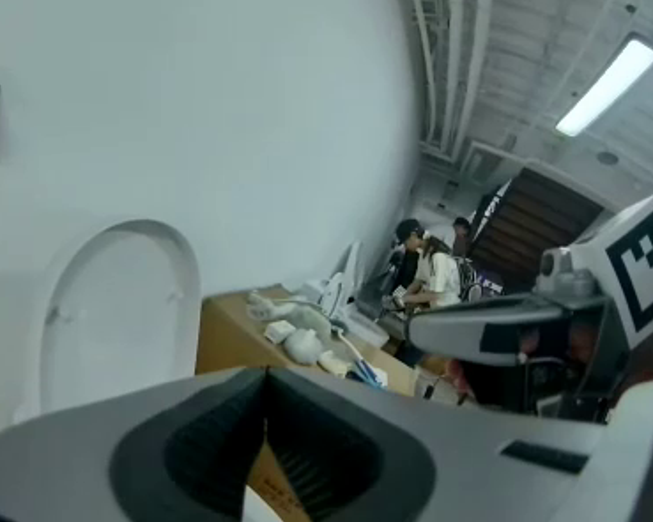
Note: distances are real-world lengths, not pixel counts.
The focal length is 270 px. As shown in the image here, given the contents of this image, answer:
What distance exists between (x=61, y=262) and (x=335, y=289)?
1.37 metres

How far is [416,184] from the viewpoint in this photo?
4717 millimetres

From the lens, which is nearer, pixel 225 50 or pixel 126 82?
pixel 126 82

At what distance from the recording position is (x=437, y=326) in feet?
0.64

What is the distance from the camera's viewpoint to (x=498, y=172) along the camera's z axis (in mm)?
3469

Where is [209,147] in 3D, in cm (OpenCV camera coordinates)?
(-29.4, -29.7, 60.9)

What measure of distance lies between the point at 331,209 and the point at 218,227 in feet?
2.94

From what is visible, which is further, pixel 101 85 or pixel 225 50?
pixel 225 50

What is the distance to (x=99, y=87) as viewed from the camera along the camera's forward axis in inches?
12.02

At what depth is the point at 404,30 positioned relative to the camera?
1419 millimetres

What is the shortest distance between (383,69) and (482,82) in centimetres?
153.2

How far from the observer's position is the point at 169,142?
1.626 ft

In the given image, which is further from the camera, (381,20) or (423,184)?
(423,184)

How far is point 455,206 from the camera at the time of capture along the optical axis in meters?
4.70

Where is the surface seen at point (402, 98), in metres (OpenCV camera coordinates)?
(0.647, -1.249, 1.914)

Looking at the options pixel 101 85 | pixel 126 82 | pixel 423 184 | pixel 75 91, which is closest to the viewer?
pixel 75 91

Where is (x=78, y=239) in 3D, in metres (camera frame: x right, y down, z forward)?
(-0.324, -0.024, 0.257)

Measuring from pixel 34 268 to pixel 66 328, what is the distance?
0.20 m

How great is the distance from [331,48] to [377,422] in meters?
1.17

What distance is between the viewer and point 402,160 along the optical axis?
2.79 metres

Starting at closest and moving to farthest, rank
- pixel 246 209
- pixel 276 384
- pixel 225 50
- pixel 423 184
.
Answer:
pixel 276 384, pixel 225 50, pixel 246 209, pixel 423 184

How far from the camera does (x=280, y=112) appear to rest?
0.79 metres

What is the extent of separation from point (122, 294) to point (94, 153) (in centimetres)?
28.3
